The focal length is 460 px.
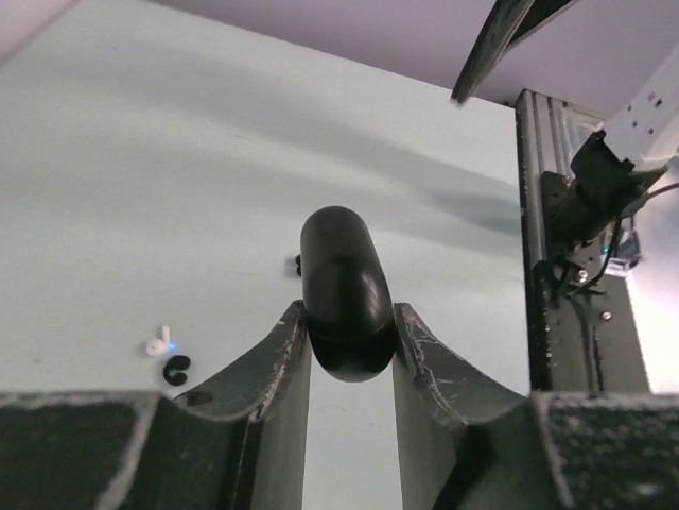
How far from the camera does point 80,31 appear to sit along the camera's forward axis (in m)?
0.668

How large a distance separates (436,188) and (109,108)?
43.2 cm

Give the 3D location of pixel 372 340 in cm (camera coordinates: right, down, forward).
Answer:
(0.8, 2.1, 11.0)

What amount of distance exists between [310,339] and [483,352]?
15.61 inches

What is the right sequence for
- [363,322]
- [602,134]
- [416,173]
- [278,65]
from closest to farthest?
[363,322]
[602,134]
[416,173]
[278,65]

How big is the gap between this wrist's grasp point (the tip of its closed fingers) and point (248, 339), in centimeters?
31.4

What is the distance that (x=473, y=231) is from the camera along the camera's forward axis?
0.577m

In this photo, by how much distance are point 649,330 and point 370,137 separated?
435 millimetres

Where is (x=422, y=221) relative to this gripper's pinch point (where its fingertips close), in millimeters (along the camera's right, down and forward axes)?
(99, -61, 422)

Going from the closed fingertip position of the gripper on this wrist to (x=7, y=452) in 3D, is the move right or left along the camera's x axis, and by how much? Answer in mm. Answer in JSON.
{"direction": "left", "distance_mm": 29}

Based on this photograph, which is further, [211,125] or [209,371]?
[211,125]

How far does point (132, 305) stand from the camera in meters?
0.443

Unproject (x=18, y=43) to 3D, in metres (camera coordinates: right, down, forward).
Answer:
(-0.428, -0.283, 0.626)

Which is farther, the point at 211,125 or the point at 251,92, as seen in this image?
the point at 251,92

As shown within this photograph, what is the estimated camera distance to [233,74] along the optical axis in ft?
2.212

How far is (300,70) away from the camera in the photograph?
70.8 cm

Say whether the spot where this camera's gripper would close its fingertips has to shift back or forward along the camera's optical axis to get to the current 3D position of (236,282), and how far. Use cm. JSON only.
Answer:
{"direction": "forward", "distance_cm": 32.7}

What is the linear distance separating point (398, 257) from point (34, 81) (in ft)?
1.673

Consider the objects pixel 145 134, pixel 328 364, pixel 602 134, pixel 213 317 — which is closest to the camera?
pixel 328 364

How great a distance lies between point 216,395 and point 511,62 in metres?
0.826

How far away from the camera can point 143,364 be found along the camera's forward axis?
41.3cm

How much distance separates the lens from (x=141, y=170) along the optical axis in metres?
0.541

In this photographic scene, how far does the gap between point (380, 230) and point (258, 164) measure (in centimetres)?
17.4

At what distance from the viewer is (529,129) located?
2.379 feet

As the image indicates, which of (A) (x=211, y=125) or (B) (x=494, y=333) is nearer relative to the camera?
(B) (x=494, y=333)

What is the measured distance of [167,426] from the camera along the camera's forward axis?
0.109 ft

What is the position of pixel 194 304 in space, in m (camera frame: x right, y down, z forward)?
(-0.142, 0.048, 0.455)
